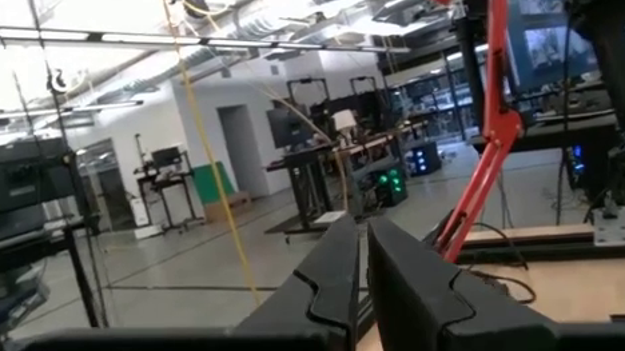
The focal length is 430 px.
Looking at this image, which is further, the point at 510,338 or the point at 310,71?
the point at 310,71

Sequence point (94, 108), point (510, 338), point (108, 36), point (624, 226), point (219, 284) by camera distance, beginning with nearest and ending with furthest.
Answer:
point (510, 338) → point (624, 226) → point (219, 284) → point (108, 36) → point (94, 108)

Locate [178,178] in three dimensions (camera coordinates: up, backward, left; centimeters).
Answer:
(-3.1, -606.5, 187.4)

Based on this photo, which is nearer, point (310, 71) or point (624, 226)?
point (624, 226)

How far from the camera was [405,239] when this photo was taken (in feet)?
0.292

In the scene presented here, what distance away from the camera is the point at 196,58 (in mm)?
5791

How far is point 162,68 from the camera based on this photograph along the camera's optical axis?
226.44 inches

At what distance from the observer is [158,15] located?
4.920 m

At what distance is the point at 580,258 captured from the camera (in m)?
0.655

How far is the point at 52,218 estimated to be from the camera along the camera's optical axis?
2.606 meters

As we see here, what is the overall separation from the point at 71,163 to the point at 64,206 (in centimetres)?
26.2

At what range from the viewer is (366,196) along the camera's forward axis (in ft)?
16.865

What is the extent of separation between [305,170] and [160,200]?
2.398m

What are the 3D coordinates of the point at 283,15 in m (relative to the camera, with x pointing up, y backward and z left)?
(1.969, -5.215, 0.352)

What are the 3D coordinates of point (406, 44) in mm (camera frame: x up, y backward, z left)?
(1750, -5674, -1256)

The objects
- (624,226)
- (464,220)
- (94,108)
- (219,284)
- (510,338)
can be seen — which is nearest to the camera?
(510,338)

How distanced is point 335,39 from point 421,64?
1.189 meters

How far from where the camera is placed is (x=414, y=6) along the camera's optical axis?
18.440ft

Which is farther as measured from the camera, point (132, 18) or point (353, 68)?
point (353, 68)

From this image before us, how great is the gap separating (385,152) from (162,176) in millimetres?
3068

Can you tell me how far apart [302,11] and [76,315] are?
3.957 meters

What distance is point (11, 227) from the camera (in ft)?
8.066

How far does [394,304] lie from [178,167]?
629.8 centimetres
